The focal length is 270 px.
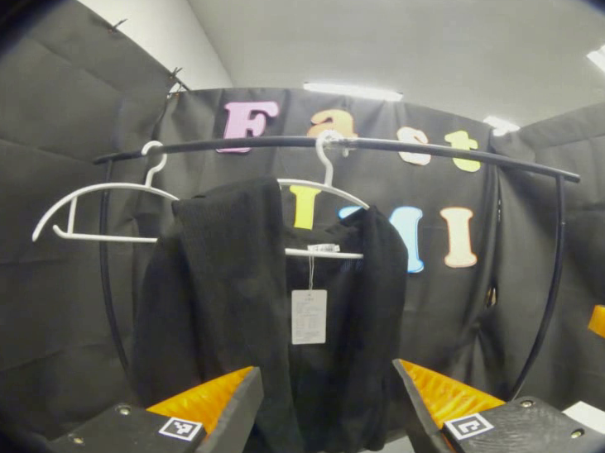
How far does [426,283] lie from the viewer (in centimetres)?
103.0

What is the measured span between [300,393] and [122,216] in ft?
3.414

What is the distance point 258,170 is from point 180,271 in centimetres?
103.0

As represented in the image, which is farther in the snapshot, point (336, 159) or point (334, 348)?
point (336, 159)

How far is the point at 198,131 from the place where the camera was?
1.234m

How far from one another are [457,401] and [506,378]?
1.107 m

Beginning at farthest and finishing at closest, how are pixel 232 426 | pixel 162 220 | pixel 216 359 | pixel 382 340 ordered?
1. pixel 162 220
2. pixel 382 340
3. pixel 216 359
4. pixel 232 426

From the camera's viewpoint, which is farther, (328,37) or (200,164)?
(328,37)

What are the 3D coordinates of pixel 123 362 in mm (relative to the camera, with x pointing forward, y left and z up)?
(456, 453, -369)

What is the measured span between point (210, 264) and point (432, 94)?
331.0 centimetres

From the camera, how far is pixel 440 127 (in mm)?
1089

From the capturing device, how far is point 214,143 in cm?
40.4

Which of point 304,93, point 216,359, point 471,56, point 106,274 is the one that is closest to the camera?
point 216,359

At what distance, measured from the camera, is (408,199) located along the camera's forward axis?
105.4cm

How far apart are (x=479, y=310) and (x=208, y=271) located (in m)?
1.253

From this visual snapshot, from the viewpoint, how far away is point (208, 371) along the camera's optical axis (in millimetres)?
226

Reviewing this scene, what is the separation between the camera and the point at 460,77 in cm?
205.2

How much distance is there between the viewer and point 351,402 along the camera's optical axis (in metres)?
0.359

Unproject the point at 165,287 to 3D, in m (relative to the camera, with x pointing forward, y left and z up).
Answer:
(0.224, 0.132, -0.064)

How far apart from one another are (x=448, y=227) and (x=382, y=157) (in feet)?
1.511

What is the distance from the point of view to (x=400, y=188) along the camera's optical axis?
106.6 cm

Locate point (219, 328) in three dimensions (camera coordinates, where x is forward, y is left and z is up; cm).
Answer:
(22.9, 8.2, -11.1)

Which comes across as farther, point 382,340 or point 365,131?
point 365,131
